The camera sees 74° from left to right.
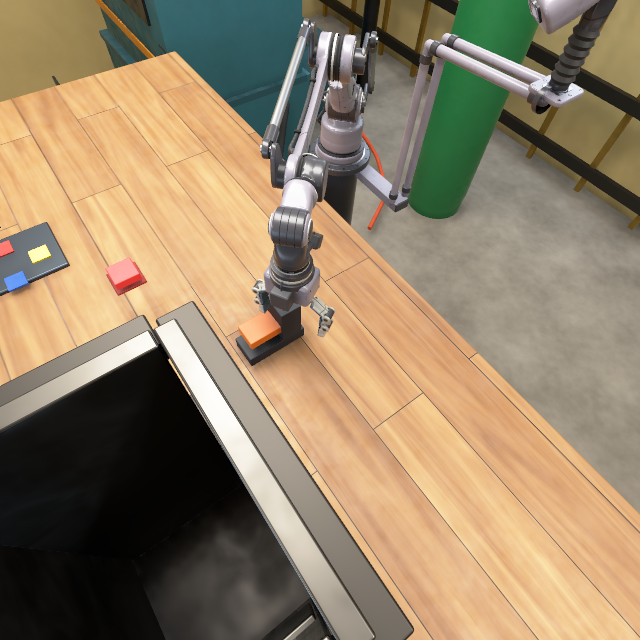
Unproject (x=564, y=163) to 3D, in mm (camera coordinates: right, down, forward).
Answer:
(1359, -870, 2333)

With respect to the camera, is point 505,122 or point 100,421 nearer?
point 100,421

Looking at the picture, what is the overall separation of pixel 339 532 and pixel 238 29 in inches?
77.40

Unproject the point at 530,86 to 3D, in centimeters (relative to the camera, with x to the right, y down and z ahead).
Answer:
(31.1, -34.5, 62.0)

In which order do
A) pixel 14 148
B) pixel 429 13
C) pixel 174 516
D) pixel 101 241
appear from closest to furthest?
pixel 174 516 → pixel 101 241 → pixel 14 148 → pixel 429 13

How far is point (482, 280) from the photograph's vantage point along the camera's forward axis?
81.97 inches

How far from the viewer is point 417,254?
84.86 inches

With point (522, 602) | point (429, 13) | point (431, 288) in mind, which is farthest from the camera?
point (429, 13)

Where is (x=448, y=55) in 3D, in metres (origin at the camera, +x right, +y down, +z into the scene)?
(0.224, -0.461, 0.732)

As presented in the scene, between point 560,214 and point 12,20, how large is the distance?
3308mm

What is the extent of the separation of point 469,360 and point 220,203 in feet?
2.372

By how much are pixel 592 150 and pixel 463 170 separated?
90.9 cm

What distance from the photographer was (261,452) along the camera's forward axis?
0.249 meters

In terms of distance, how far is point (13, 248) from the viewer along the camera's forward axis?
38.46 inches

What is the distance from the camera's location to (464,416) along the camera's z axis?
2.668 ft

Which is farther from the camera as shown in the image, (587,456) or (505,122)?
(505,122)

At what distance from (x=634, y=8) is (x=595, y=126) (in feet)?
1.708

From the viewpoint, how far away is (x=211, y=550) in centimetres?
62.7

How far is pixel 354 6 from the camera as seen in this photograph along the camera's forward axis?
306.2 centimetres

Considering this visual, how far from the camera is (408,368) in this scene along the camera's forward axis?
0.863 metres

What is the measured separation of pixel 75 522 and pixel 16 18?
10.399ft

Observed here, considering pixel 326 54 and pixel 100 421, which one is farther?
pixel 326 54

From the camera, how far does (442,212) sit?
225.4 centimetres
